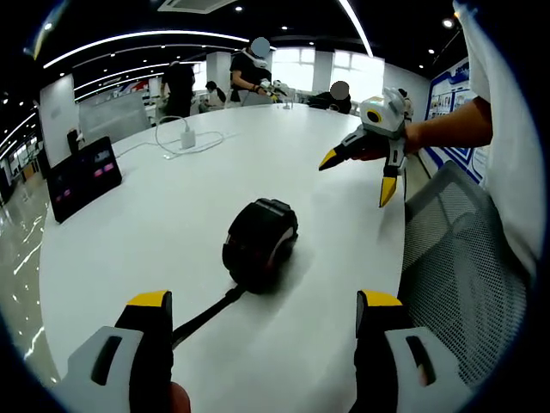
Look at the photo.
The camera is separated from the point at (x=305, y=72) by 474.5 cm.
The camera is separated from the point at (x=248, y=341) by 14.2 cm.
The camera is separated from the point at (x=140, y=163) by 43.0 cm.
